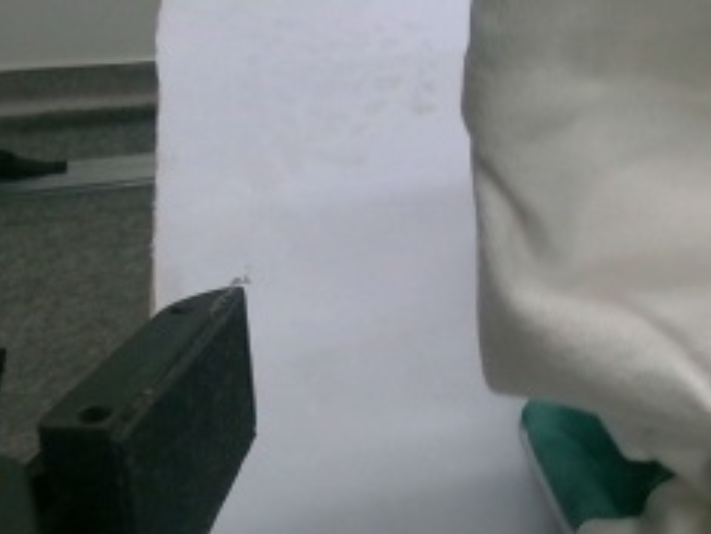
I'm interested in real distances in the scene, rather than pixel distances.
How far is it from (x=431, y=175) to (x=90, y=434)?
231 millimetres

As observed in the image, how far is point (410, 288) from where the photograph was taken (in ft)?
0.77

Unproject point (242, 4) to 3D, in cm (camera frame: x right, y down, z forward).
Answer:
(-6.5, -15.5, 40.6)

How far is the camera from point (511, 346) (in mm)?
121

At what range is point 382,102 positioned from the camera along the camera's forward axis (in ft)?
1.07

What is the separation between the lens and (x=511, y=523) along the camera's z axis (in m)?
0.17

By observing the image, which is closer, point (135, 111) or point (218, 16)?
point (218, 16)

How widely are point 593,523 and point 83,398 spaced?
138mm

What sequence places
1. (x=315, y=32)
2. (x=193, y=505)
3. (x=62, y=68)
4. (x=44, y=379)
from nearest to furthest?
(x=193, y=505) < (x=315, y=32) < (x=44, y=379) < (x=62, y=68)

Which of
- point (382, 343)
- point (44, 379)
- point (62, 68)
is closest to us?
point (382, 343)

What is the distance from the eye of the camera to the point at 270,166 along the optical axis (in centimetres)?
28.7

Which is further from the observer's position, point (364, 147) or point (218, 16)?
point (218, 16)

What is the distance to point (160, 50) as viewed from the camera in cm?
35.2

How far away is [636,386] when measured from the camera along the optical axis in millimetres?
117

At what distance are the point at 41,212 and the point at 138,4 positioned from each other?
1.537ft

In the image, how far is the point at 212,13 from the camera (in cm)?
39.6

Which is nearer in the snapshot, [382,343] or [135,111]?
[382,343]

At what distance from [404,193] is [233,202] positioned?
68 millimetres

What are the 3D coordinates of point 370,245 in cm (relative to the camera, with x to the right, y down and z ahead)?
(0.6, -0.8, 24.9)

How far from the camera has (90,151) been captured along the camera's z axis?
1.35 meters

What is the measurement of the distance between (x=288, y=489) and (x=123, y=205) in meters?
1.15

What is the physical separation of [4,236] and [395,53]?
3.384ft

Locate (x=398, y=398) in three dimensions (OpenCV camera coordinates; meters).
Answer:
(0.013, 0.040, 0.201)
